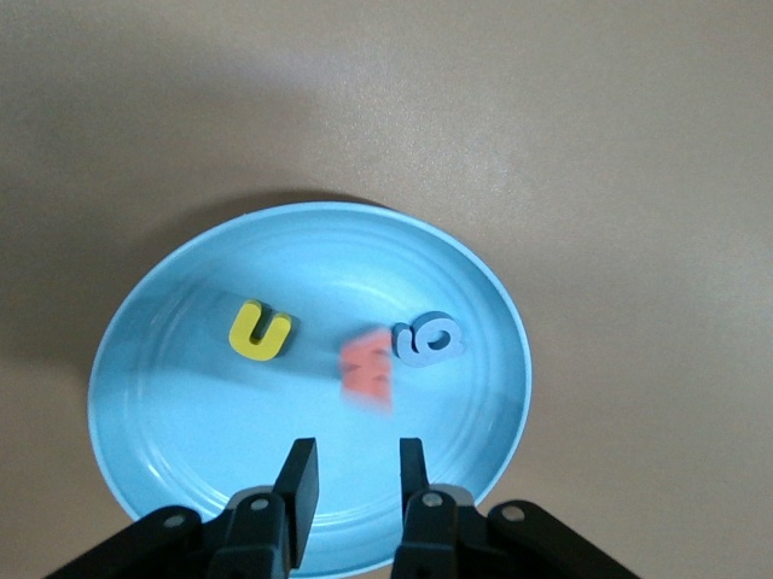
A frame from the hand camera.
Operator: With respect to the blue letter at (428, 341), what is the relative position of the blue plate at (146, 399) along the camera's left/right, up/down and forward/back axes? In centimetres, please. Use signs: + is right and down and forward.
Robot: (-12.6, 2.3, -2.2)
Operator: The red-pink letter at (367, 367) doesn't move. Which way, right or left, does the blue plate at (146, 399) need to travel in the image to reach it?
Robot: right
